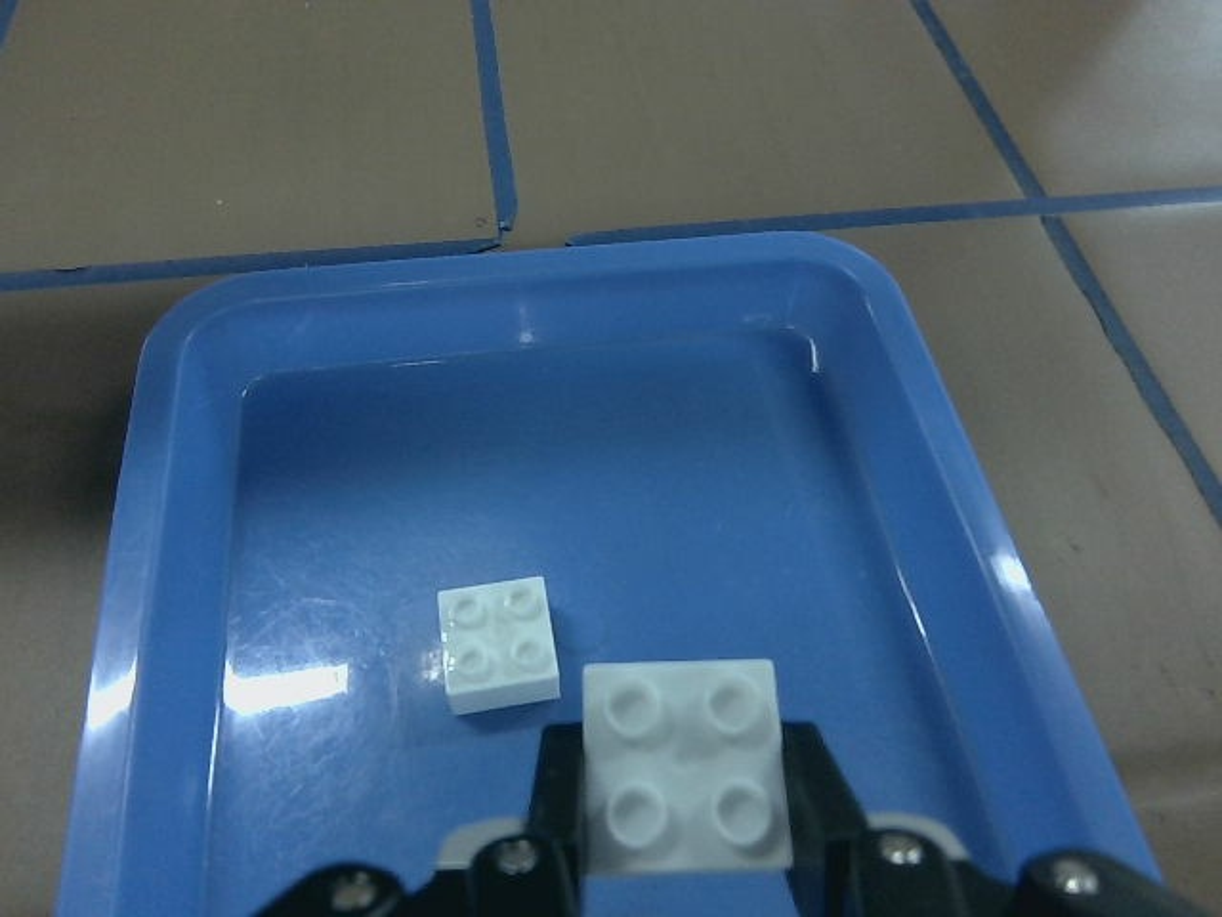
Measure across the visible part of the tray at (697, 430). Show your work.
Physical size ≈ 26.4 cm
Edge pixels: (106, 592), (1014, 550)
Size in pixels = sqrt((1014 - 106)^2 + (592 - 550)^2) = 909 px
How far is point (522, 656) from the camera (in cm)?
25.5
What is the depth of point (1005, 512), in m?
0.313
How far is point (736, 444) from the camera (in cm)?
32.2
